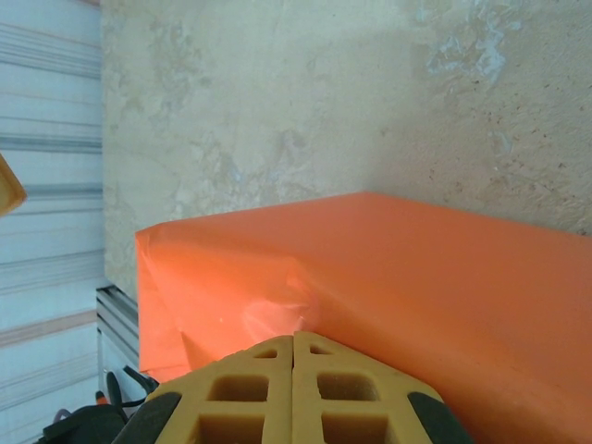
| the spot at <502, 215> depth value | 19 cm |
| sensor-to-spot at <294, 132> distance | 29 cm |
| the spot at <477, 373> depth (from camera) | 6 cm |
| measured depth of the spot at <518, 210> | 19 cm |
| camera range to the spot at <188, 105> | 39 cm |
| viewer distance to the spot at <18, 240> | 54 cm |
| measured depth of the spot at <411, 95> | 22 cm |
